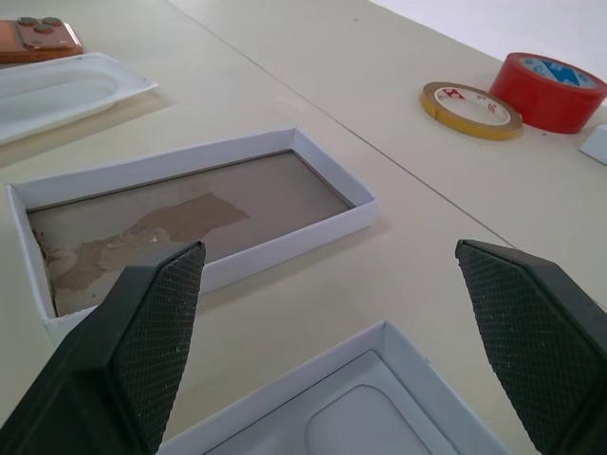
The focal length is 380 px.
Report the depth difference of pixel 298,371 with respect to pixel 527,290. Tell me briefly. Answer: Roughly 2.7 inches farther from the camera.
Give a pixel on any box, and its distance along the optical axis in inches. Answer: 191,217, 8.7 inches
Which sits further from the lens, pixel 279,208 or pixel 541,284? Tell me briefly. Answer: Pixel 279,208, by depth.
